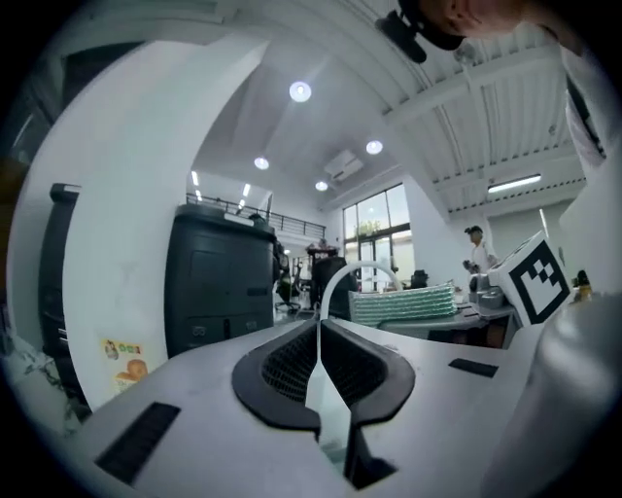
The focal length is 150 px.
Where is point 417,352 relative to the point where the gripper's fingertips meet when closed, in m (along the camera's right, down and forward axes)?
(0.039, -0.004, -0.059)

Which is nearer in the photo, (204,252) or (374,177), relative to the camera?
(204,252)

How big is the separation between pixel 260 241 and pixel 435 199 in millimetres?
3476

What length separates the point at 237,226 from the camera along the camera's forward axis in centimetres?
59.6

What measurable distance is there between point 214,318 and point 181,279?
0.647 ft

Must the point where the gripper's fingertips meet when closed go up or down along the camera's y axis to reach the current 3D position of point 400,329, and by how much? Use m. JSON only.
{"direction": "down", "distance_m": 0.027}

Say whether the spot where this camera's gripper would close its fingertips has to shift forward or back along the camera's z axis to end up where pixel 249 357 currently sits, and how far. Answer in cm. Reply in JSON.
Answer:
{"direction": "back", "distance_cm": 5.4}

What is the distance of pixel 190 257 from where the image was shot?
0.450m

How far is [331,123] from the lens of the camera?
3062 mm

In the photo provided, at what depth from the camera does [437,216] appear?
305.8 centimetres

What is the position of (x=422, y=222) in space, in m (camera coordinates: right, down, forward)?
(2.843, -0.642, 3.412)

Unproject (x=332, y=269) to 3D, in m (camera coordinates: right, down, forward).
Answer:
(0.159, 0.230, 1.391)

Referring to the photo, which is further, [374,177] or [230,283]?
[374,177]

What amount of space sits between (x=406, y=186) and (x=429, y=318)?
4.990 meters

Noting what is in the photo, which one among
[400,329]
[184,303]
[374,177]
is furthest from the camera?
[374,177]

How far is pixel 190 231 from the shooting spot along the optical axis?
46.0 cm

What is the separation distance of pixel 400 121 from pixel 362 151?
3110 millimetres

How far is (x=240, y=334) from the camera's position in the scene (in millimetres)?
549

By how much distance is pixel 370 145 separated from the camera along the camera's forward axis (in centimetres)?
347.9

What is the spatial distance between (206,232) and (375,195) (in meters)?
5.704

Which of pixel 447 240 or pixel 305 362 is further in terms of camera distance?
pixel 447 240

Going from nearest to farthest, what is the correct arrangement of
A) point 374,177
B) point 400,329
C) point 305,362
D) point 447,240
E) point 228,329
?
1. point 305,362
2. point 400,329
3. point 228,329
4. point 447,240
5. point 374,177

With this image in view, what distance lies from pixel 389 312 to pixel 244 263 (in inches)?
24.93

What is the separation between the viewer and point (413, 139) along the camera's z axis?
145.1 cm

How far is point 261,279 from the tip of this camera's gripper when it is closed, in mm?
651

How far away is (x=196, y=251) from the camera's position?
18.47 inches

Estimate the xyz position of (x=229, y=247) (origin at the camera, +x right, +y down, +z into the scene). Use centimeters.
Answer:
(-37.4, 0.6, 57.8)
